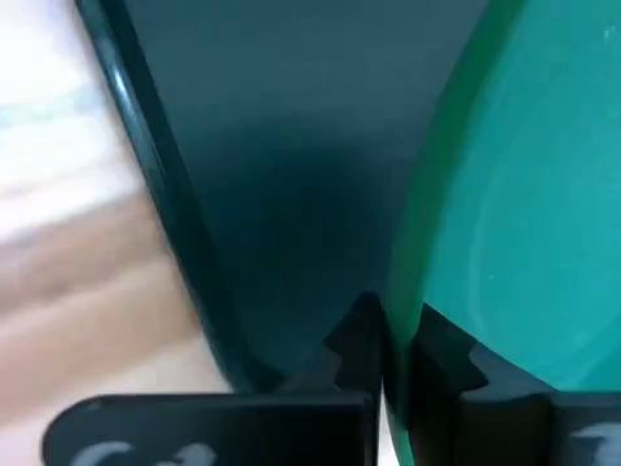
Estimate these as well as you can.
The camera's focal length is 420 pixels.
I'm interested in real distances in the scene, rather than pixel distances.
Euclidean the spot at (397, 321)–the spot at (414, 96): 22.6 cm.
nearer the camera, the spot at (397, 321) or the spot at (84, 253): The spot at (397, 321).
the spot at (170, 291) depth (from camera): 21.6 cm.
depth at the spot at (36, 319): 19.4 cm.
